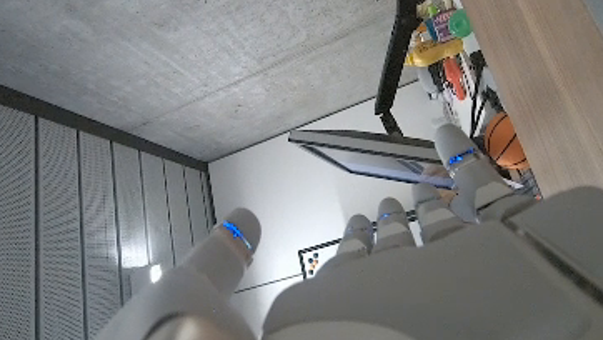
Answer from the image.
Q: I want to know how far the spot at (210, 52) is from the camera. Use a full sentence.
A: The camera sees the spot at (210, 52) at a depth of 1.59 m.
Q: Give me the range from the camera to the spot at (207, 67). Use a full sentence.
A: The distance between the lens and the spot at (207, 67) is 1.68 m.
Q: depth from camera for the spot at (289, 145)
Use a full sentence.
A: Relative to the camera, the spot at (289, 145) sits at a depth of 2.53 m.
